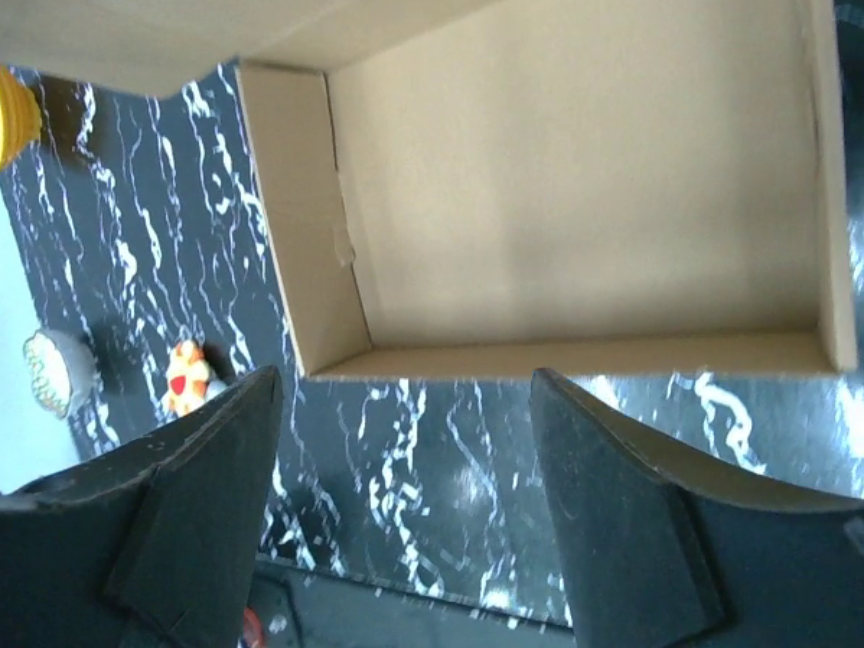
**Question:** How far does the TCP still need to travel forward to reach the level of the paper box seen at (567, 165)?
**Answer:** 152 millimeters.

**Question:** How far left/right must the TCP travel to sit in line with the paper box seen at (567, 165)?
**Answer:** Right by 80 millimeters.

